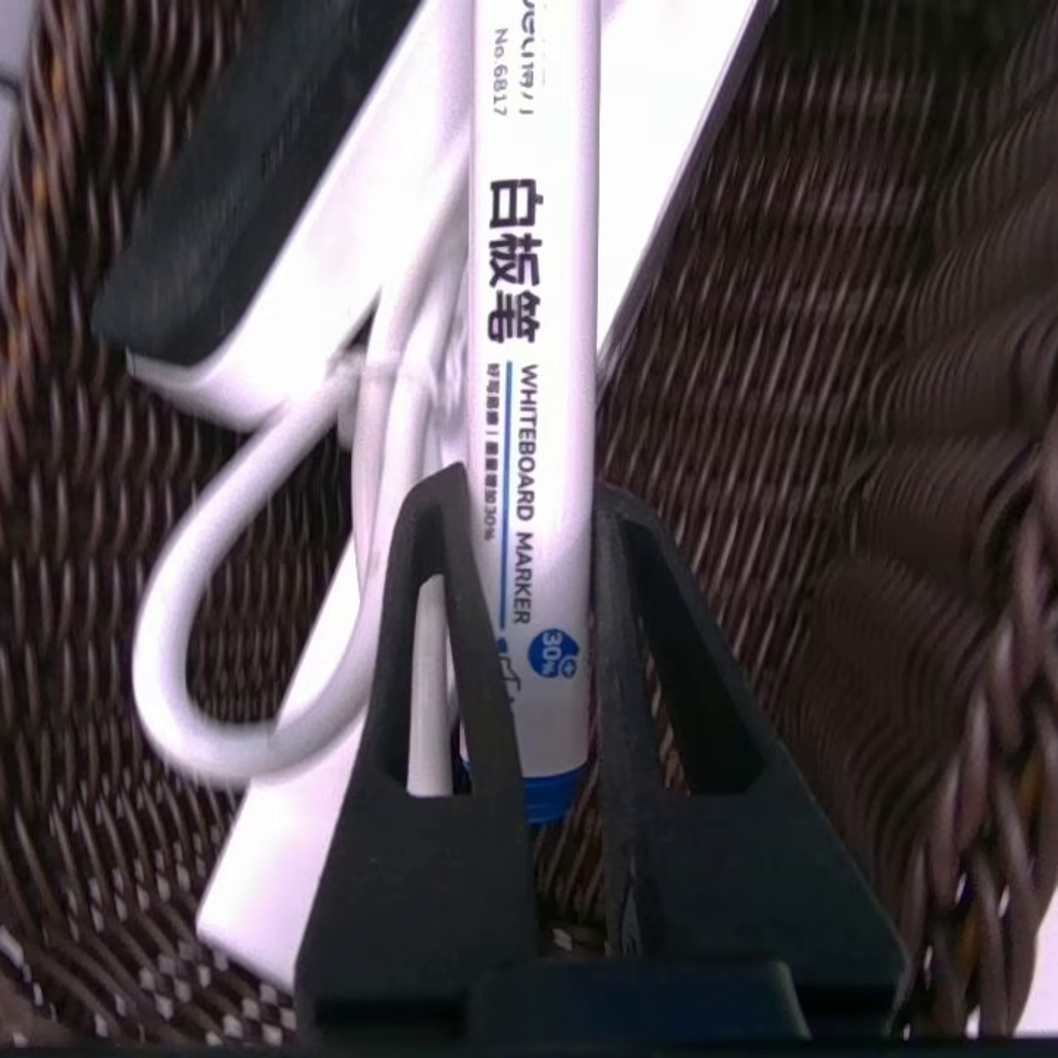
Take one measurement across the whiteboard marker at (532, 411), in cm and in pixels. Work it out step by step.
True size ≈ 1.5 cm
Edge pixels: (478, 411), (594, 412)
Apparent size = √((594 − 478)² + (412 − 411)²) = 116 px
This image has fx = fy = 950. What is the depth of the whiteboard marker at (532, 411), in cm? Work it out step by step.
Distance from the camera = focal length × true size / apparent size = 950 × 1.5 / 116 = 12.3 cm
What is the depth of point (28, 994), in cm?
19.1
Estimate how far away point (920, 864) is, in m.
0.12
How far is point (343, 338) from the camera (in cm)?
16.7
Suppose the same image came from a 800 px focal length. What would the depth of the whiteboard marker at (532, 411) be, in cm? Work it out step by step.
Distance from the camera = focal length × true size / apparent size = 800 × 1.5 / 116 = 10.3 cm
